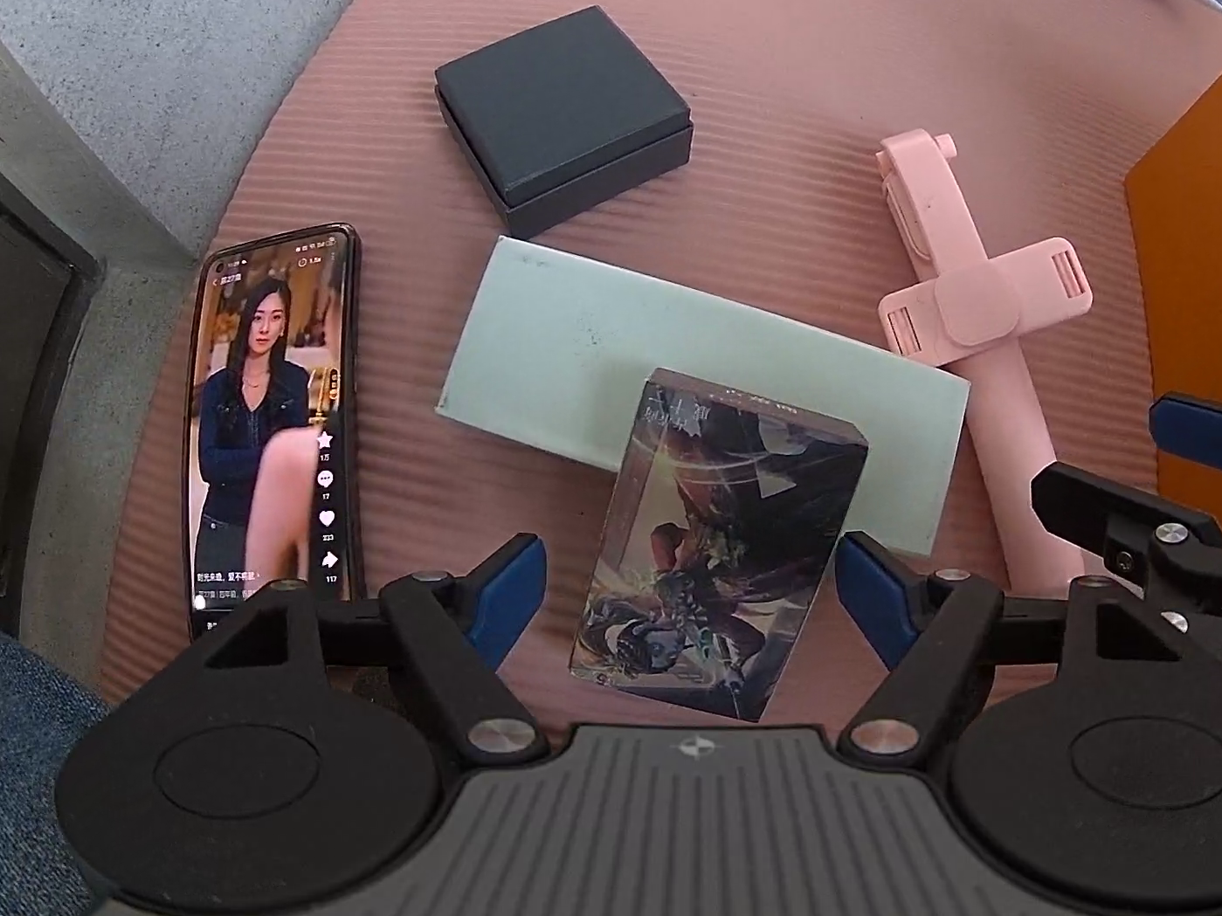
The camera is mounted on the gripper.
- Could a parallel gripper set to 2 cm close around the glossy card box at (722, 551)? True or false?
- false
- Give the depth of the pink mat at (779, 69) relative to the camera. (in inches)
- about 10.6 in
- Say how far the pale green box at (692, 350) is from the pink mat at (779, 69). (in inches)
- about 6.5 in
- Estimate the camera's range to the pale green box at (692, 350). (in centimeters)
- about 18.1 cm
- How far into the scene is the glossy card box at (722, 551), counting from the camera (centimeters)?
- about 14.7 cm
